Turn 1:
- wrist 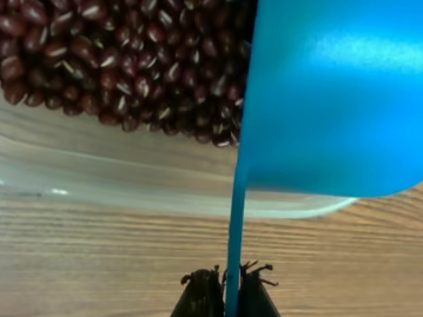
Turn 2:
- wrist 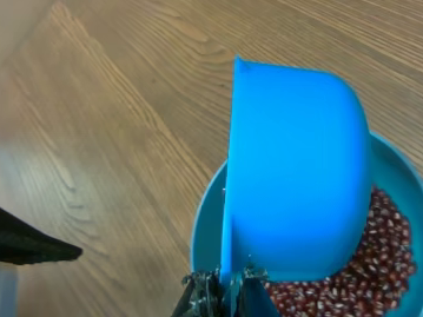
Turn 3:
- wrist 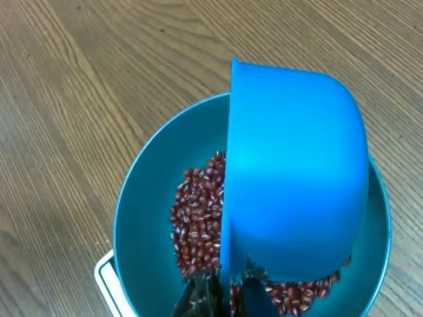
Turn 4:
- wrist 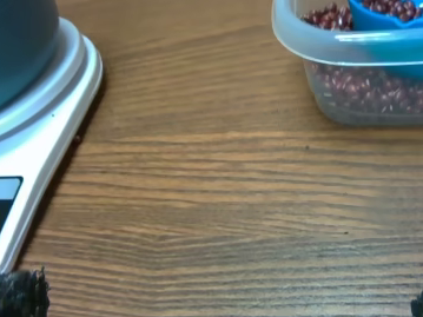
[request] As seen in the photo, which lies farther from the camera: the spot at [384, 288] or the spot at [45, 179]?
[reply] spot at [45, 179]
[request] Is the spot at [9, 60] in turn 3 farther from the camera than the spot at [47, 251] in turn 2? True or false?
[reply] True.
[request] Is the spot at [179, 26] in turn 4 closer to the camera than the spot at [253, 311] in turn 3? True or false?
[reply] False.
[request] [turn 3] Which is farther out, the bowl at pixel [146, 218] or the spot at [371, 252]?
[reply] bowl at pixel [146, 218]
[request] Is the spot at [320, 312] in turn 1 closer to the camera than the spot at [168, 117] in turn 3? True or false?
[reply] True.
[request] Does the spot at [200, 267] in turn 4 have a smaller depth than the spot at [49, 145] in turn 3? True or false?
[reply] True.
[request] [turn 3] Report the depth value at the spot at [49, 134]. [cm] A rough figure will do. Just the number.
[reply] 42
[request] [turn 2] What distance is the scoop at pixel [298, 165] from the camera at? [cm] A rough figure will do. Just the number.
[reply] 10
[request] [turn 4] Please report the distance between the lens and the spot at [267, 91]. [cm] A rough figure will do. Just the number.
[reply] 26
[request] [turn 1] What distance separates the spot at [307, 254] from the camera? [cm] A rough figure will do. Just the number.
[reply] 28
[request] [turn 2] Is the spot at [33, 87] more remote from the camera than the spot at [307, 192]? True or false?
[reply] True.
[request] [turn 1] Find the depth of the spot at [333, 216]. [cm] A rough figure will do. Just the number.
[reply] 26
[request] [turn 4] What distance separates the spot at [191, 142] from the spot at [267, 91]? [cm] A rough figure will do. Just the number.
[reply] 6
